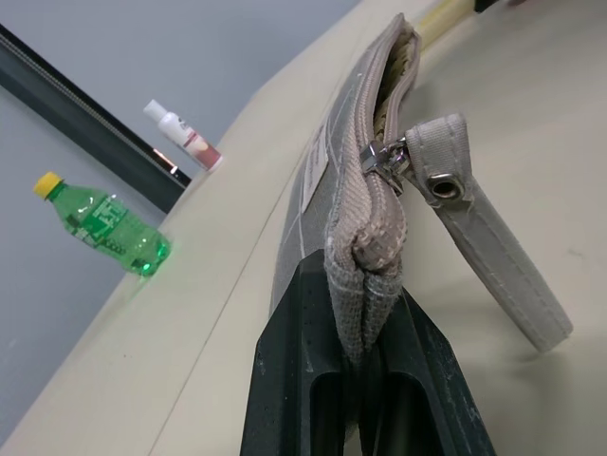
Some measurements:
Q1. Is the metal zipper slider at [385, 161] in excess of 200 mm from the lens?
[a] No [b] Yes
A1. [a] No

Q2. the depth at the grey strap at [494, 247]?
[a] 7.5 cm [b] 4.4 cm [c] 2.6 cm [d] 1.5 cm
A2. [a] 7.5 cm

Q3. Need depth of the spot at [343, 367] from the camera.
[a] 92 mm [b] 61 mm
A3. [b] 61 mm

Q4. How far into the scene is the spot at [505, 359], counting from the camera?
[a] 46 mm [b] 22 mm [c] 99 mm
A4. [c] 99 mm

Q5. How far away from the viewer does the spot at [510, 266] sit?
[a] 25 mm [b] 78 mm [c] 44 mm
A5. [b] 78 mm

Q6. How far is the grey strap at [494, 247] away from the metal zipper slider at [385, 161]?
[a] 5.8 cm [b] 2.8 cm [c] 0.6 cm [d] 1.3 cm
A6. [b] 2.8 cm

